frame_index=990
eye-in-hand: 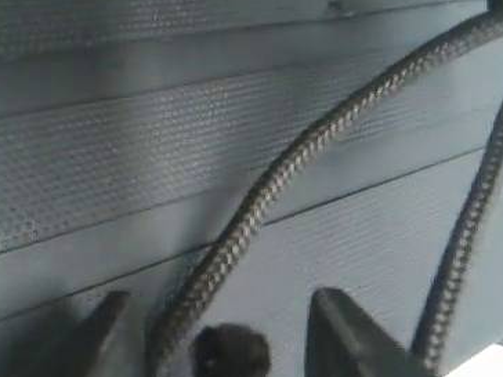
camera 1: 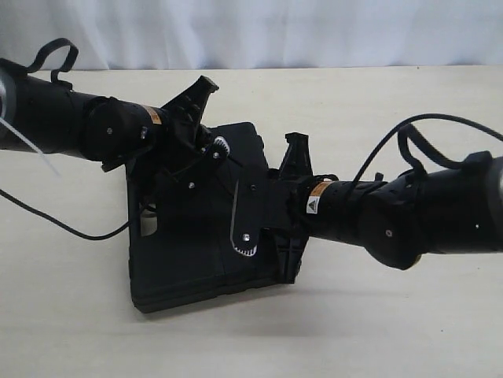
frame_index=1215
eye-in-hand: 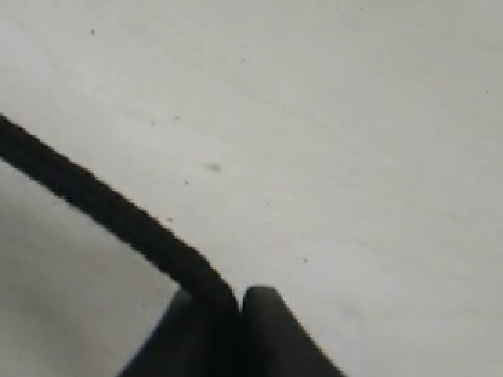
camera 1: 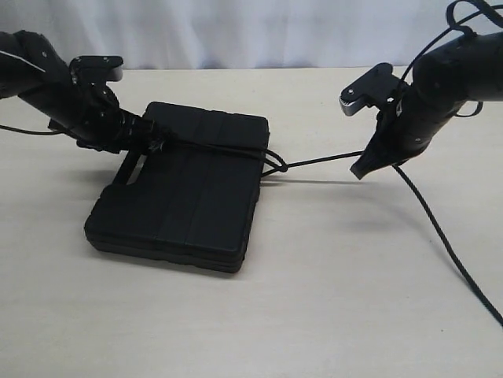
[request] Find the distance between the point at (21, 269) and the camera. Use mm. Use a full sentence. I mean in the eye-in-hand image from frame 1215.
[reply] In camera coordinates, the point at (21, 269) has a depth of 173 mm.
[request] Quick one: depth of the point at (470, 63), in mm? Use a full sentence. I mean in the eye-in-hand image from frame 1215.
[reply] The z-distance from the camera to the point at (470, 63) is 218 mm.
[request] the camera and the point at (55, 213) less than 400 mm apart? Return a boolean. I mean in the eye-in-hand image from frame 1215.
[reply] true
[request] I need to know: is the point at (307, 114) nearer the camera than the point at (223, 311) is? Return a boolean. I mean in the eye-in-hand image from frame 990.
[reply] false
